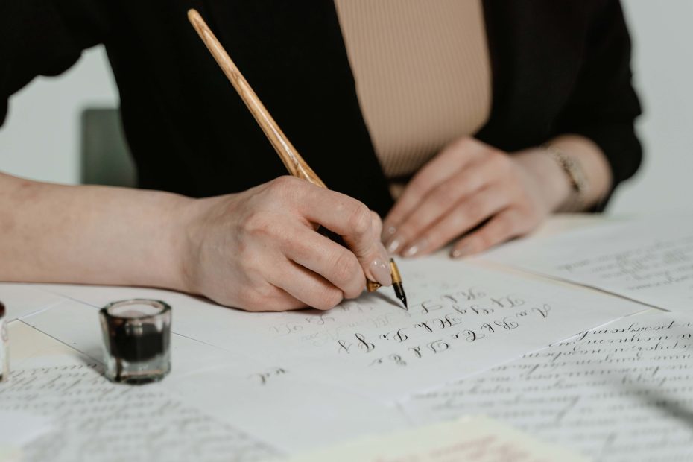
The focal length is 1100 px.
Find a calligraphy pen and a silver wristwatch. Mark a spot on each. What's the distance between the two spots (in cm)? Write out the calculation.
Calligraphy pen: at (273, 128), depth ≈ 55.8 cm
Silver wristwatch: at (571, 175), depth ≈ 80.7 cm
Difference in the image plane ≈ 20.3 cm
Depth difference = 80.7 - 55.8 = 24.9 cm
Distance = √(difference in the image plane² + depth difference²) = √(20.3² + 24.9²) = 32.1 cm
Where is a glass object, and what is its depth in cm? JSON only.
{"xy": [136, 340], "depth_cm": 46.3}
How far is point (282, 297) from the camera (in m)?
0.554
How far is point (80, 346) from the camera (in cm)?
51.1
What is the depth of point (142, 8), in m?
0.669
